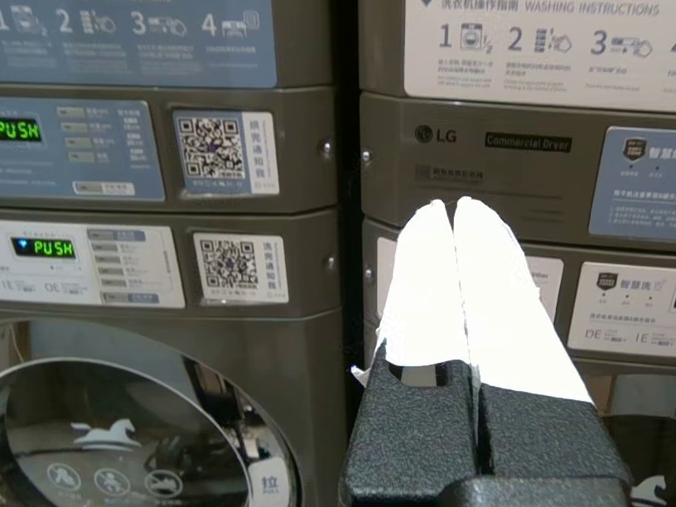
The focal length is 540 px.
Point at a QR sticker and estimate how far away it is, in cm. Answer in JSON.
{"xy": [241, 257], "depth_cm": 60.0}
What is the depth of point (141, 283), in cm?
61.5
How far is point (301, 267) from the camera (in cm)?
60.8
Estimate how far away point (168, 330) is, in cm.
64.4
